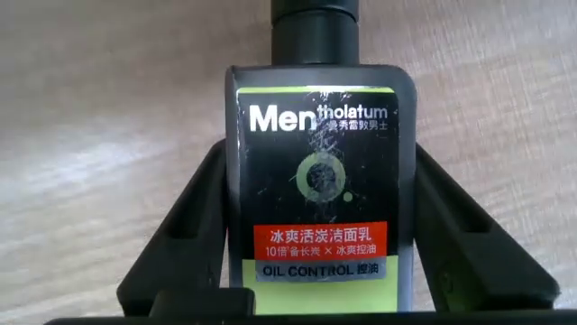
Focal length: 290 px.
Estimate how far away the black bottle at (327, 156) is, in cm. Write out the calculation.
True size ≈ 6.1 cm
Endpoints: (227, 158), (415, 155)
Size in pixels = √((415 - 227)² + (158 - 155)²) = 188 px
Distance = focal length · true size / size in pixels = 290 · 6.1 / 188 = 9.4 cm
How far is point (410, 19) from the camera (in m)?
0.147
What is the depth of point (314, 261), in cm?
9.6
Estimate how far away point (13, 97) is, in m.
0.138
